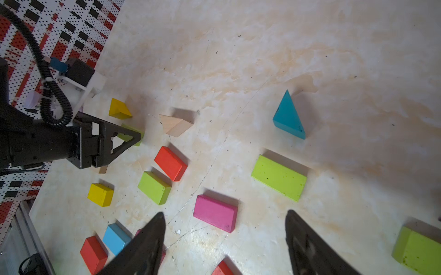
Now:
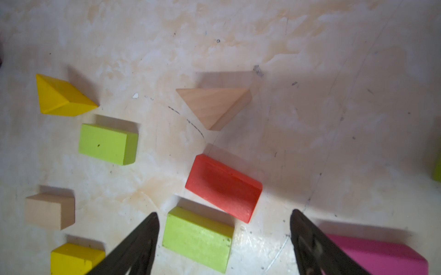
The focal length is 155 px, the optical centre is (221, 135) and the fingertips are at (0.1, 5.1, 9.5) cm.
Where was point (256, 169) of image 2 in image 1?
[187, 158]
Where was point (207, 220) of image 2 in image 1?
[160, 180]
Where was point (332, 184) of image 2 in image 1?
[215, 171]
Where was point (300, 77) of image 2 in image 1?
[213, 118]
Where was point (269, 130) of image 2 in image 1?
[196, 140]
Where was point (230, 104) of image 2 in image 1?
[175, 124]
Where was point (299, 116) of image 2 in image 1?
[209, 136]
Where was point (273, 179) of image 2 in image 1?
[192, 164]
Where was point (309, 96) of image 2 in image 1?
[215, 127]
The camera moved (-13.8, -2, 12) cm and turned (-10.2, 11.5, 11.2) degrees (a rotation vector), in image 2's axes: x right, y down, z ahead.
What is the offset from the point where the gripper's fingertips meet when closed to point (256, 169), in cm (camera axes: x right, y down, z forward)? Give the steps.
Same point in image 1: (187, 158)
Lens distortion: small
Corrected for the turn = (187, 158) rotated by (10.2, -11.5, -11.2) degrees = (156, 141)
Parallax in x = 156 - 256 = -100 px
Pixels from centre = 156 - 221 = -65 px
Depth = (focal length * move right - pixels from centre * move ahead) / parallax = (155 * (-13.8) - (-65) * 12) / (-100) = (-2139 - (-780)) / (-100) = -1359 / (-100) = 13.6 cm
Right of the camera ≈ 3.1 cm
Down from the camera ≈ 2.8 cm
From the fingertips = (right, down, depth) - fingertips = (3.1, 2.8, 13.6) - (0.1, 5.1, 9.5) = (3.0, -2.3, 4.1) cm
Between the fingers? no
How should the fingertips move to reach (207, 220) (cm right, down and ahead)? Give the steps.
Same point in image 1: (160, 180)
Lens distortion: small
Corrected for the turn = (160, 180) rotated by (10.2, -11.5, -11.2) degrees = (133, 169)
Parallax in x = 133 - 207 = -74 px
Pixels from centre = 133 - 221 = -88 px
Depth = (focal length * move right - pixels from centre * move ahead) / parallax = (155 * (-13.8) - (-88) * 12) / (-74) = (-2139 - (-1056)) / (-74) = -1083 / (-74) = 14.6 cm
Right of the camera ≈ -1.3 cm
Down from the camera ≈ 7.5 cm
From the fingertips = (right, down, depth) - fingertips = (-1.3, 7.5, 14.6) - (0.1, 5.1, 9.5) = (-1.4, 2.4, 5.1) cm
Between the fingers? no
